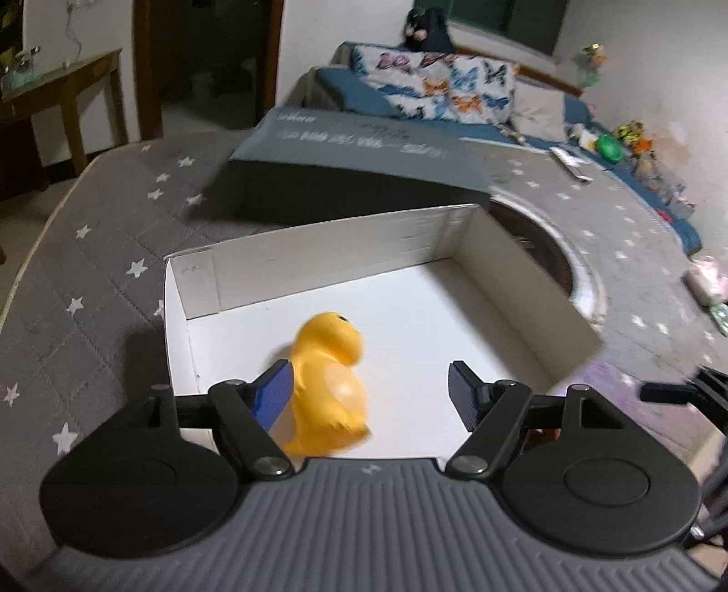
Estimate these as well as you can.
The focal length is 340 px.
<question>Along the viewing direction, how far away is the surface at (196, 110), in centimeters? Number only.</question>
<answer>239</answer>
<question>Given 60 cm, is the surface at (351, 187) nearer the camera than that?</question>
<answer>Yes</answer>
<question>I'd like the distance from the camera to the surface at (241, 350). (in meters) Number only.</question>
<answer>0.24</answer>
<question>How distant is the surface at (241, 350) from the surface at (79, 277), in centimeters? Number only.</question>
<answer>21</answer>
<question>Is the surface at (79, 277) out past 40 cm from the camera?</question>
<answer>No</answer>
